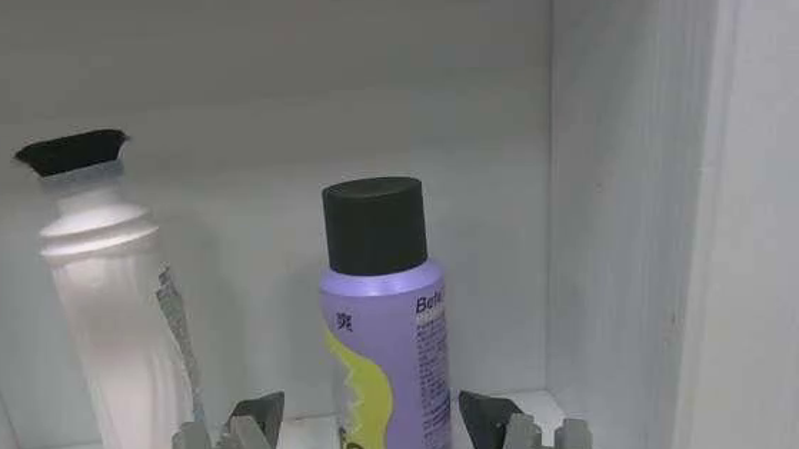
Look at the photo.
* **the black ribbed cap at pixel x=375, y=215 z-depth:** 175 millimeters.
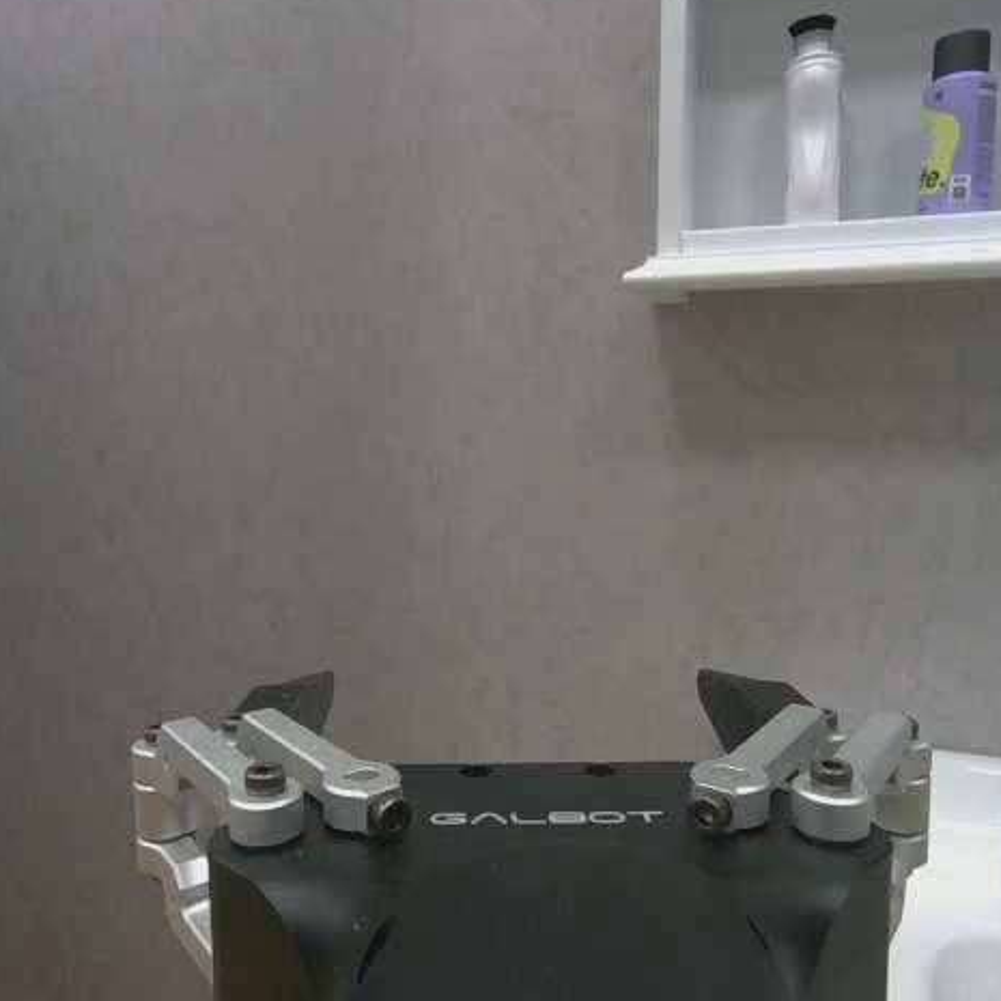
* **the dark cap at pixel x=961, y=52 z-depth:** 554 millimeters.
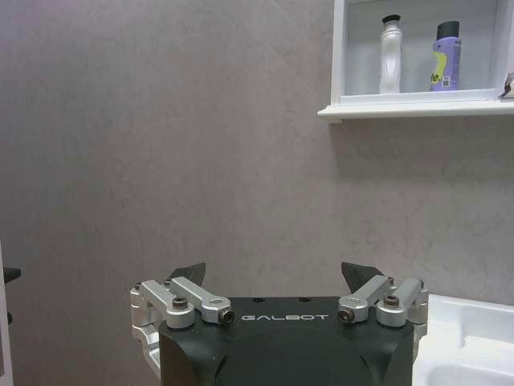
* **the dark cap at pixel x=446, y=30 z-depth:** 546 millimeters.
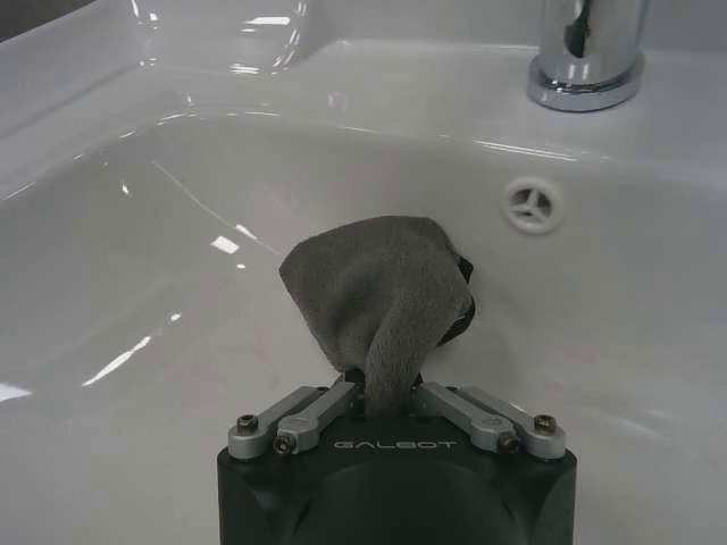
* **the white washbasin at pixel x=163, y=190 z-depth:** 298 millimeters.
